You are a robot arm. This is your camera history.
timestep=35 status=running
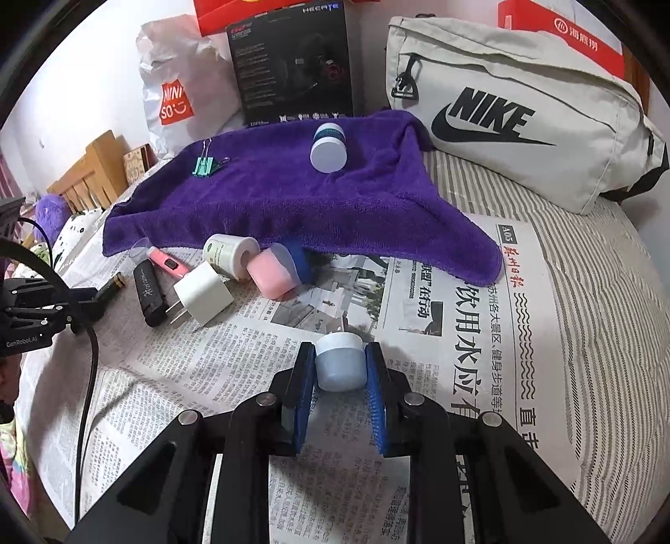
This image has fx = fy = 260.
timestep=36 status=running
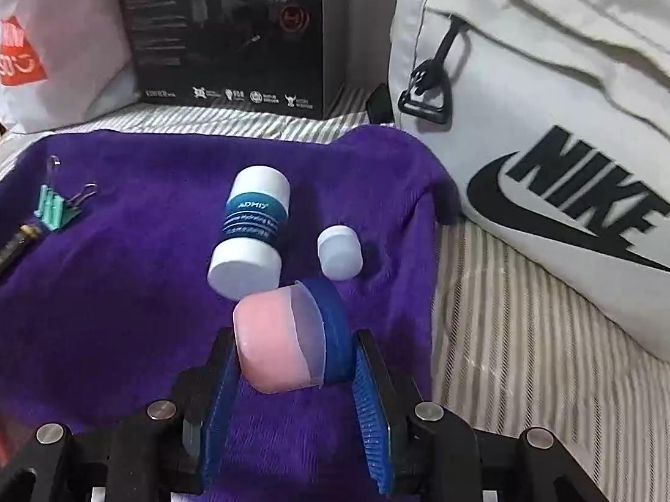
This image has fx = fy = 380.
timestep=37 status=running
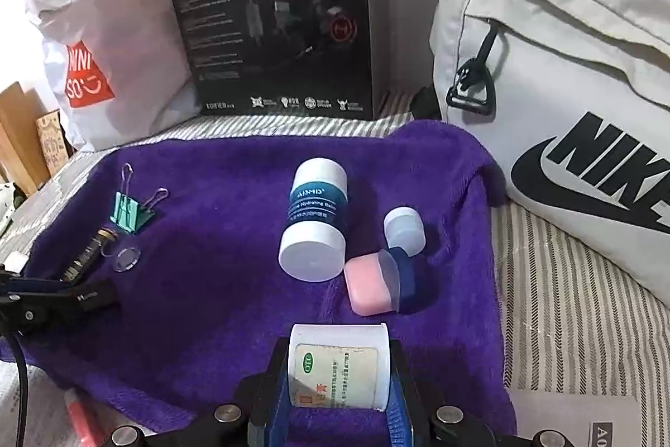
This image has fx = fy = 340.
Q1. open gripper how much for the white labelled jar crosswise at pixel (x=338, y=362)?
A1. around 3.1 cm

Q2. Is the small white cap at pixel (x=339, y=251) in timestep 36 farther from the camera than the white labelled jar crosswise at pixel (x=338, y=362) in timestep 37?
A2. yes

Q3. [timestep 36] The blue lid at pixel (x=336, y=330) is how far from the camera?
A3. around 11.1 cm

